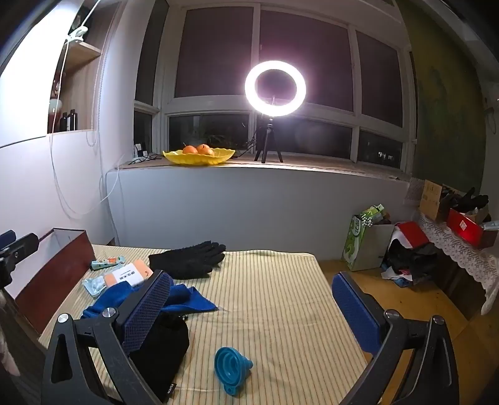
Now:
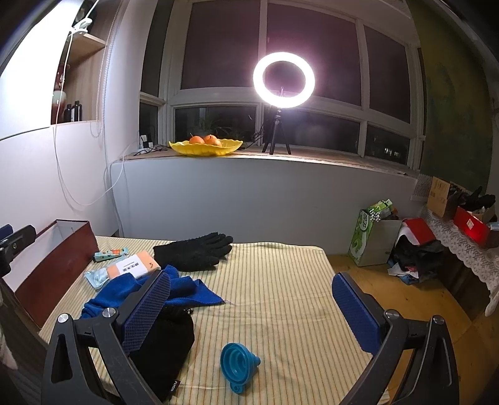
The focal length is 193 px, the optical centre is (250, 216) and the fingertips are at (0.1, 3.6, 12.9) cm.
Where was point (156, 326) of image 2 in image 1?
[154, 330]
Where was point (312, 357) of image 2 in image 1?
[303, 360]
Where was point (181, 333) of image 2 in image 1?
[176, 338]
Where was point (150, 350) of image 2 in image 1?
[148, 354]
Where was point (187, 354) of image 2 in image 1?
[182, 358]
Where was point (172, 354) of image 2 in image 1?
[167, 360]
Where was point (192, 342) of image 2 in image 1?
[187, 347]
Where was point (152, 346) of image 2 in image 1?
[150, 351]
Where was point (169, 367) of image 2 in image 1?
[165, 373]
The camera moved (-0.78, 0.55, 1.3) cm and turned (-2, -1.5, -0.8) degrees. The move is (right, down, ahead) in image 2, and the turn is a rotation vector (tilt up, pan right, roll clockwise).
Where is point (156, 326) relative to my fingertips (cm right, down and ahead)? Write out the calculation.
Match in image 1: (154, 330)
Lens distortion: too large to triangulate
Estimated depth ≈ 23.7 cm
Right of the camera ≈ -14.7 cm
Down from the camera ≈ 17.1 cm
Offset = (right, down, depth) − fingertips = (-14.7, 17.1, 23.7) − (0.1, 3.6, 12.9) = (-14.8, 13.5, 10.8) cm
Would the fingertips close on that exact spot? no
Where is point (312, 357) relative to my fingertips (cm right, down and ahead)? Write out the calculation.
Match in image 1: (303, 360)
Lens distortion: too large to triangulate
Estimated depth ≈ 22.5 cm
Right of the camera ≈ 9.4 cm
Down from the camera ≈ 21.6 cm
Offset = (right, down, depth) − fingertips = (9.4, 21.6, 22.5) − (0.1, 3.6, 12.9) = (9.3, 18.0, 9.6) cm
Would the fingertips close on that exact spot? no
